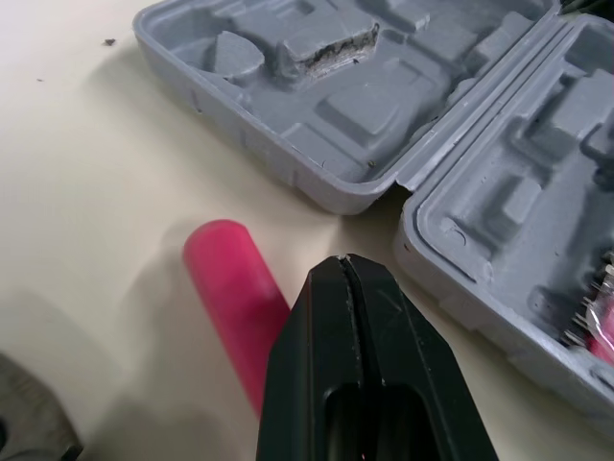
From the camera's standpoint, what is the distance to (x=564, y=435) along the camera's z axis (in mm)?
109

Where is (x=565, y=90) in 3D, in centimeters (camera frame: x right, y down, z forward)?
(12.4, -6.6, 18.7)

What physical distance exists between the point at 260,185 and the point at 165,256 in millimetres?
44

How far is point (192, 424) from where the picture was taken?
10.0 centimetres

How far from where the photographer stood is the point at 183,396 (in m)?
0.105

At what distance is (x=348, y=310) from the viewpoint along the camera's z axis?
0.067 m

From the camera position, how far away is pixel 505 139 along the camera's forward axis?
0.166 m

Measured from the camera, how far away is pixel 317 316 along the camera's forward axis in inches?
2.57

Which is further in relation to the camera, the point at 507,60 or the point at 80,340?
the point at 507,60

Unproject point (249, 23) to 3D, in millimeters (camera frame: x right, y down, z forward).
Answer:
(-31, -100, 188)

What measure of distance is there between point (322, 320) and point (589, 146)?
172 mm

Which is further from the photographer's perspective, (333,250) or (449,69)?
(449,69)

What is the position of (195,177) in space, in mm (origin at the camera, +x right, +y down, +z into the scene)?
(-45, -19, 145)

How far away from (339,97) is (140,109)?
0.086 metres

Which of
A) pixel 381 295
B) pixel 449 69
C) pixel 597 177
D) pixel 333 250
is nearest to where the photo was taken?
pixel 381 295

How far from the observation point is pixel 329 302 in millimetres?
68

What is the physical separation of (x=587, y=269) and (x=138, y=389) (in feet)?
0.506

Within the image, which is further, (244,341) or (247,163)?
(247,163)

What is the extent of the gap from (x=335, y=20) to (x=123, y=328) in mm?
171

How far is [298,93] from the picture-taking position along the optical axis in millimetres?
171

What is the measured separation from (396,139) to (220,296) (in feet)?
0.327

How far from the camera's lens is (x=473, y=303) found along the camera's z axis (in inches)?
4.41

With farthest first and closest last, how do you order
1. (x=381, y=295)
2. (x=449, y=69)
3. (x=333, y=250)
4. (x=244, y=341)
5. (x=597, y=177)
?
(x=449, y=69), (x=597, y=177), (x=333, y=250), (x=244, y=341), (x=381, y=295)
